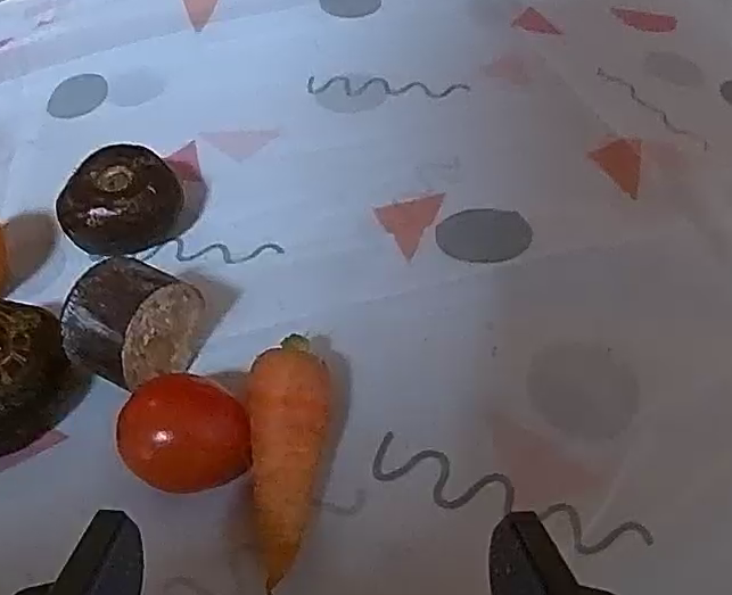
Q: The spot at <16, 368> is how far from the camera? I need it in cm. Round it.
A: That's 16cm.
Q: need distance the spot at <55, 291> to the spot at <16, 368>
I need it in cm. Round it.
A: I get 6cm.
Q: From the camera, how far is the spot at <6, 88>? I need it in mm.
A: 309mm or so.
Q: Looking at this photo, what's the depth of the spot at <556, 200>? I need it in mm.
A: I'd estimate 230mm.
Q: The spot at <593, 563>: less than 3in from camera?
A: No.
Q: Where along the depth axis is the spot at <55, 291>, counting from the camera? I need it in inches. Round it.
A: I'd estimate 8in.
